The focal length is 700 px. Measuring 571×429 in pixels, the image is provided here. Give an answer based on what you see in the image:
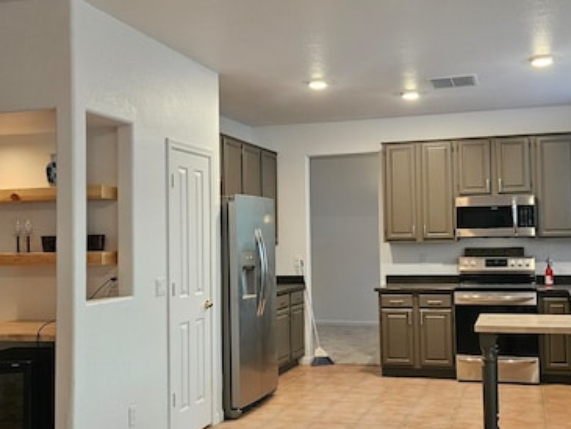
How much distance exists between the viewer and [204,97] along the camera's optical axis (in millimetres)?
5149

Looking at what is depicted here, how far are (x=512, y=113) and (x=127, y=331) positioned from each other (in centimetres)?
451

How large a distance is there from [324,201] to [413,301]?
14.0 feet

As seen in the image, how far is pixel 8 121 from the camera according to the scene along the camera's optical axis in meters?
4.03

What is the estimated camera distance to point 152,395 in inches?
170

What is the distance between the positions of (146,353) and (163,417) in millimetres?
471

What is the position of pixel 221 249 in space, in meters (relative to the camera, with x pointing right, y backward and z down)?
(-0.48, -5.34, 0.27)

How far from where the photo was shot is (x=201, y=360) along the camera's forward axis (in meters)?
4.97

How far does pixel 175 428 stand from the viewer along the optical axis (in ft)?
15.1

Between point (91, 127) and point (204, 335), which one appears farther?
point (204, 335)

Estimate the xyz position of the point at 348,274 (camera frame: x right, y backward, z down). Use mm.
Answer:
(953, -10600, 912)

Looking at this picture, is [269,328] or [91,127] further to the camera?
[269,328]

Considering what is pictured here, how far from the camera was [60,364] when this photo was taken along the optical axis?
3640 mm

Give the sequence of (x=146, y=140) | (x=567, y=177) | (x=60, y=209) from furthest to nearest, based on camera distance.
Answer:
(x=567, y=177) > (x=146, y=140) > (x=60, y=209)

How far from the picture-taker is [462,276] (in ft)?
22.9

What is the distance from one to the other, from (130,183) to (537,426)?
3219mm

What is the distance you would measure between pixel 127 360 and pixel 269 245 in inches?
79.6

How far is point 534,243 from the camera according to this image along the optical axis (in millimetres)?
6905

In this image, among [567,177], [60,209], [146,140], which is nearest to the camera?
[60,209]

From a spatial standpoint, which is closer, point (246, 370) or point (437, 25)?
point (437, 25)

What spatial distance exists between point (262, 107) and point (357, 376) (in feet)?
8.99

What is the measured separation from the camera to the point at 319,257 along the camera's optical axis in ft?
35.3

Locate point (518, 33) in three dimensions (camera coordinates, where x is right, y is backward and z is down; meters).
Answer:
(1.47, -4.37, -1.14)
